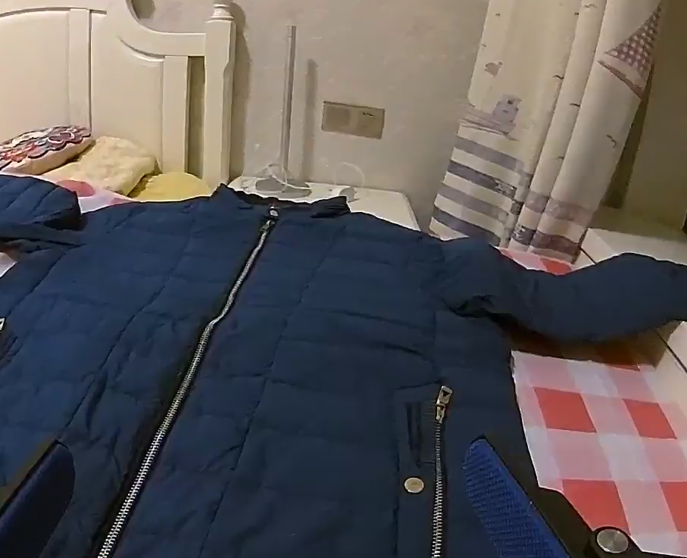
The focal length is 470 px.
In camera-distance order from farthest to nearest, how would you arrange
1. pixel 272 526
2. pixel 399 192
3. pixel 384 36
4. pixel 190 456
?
1. pixel 399 192
2. pixel 384 36
3. pixel 190 456
4. pixel 272 526

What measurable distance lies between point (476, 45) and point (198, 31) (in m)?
0.80

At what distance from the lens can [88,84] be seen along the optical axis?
117.7cm

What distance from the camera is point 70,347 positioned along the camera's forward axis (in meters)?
0.32

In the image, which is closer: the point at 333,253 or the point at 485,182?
the point at 333,253

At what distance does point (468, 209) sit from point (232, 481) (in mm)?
954

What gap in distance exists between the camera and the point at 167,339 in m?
0.35

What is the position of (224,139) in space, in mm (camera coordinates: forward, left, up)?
(1278, 333, 408)

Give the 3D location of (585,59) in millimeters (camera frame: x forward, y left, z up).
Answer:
(593, -383, 337)

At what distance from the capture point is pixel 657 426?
36.0 centimetres

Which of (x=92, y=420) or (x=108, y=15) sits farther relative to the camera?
(x=108, y=15)

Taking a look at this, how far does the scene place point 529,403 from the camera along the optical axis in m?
0.37

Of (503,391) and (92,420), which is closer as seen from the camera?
(92,420)

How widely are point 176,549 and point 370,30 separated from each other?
1314 mm

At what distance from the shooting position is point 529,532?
0.252 ft

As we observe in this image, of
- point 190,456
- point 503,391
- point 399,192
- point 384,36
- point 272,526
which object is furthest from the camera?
point 399,192

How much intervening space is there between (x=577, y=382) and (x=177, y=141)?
1.23 m

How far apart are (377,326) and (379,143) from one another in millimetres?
1037

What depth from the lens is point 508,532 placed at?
85 mm

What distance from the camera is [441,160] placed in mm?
1363

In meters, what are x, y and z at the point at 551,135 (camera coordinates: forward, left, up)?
(0.677, -0.340, 0.231)

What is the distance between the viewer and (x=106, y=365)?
0.31m

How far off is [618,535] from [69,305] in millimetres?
430
